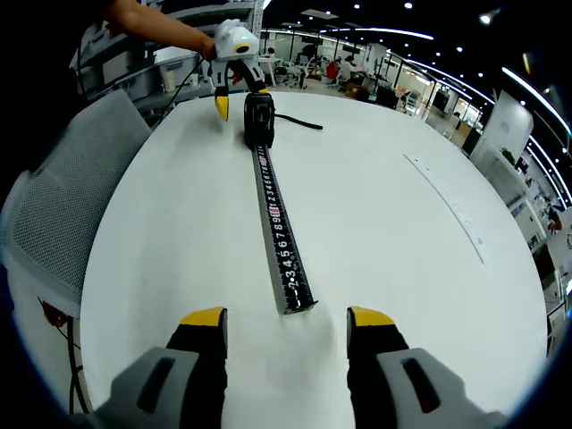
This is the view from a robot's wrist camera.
measured depth of the surface at (297, 260) ... 161 millimetres
the surface at (220, 154) z distance from camera ... 273 millimetres
Euclidean distance the surface at (332, 289) to the surface at (399, 114) ... 860 millimetres
depth to the surface at (288, 168) ... 261 millimetres
farther-by the surface at (413, 120) vs the surface at (227, 239) ... 486 millimetres
range to the surface at (399, 114) ... 651 millimetres
the surface at (332, 289) camera depth ... 159 millimetres
straight-line distance the surface at (288, 168) to the surface at (413, 120) ... 823 millimetres
